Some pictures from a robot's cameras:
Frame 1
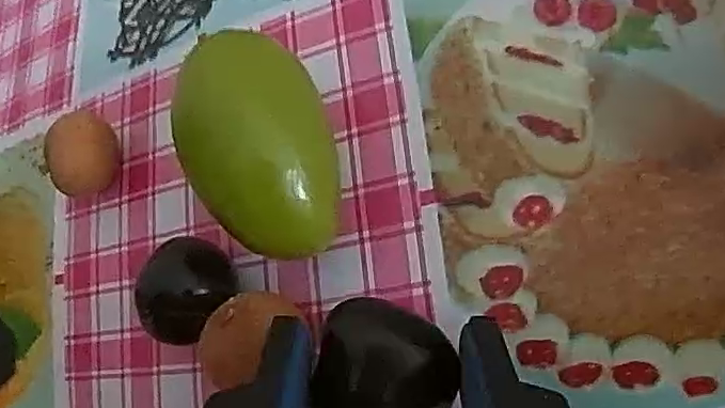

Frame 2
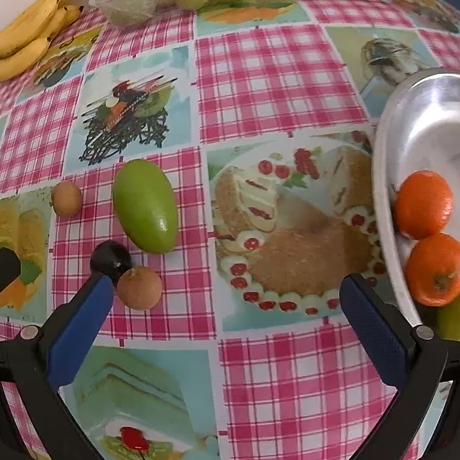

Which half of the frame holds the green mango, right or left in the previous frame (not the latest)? left
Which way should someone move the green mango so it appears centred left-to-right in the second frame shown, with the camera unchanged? right
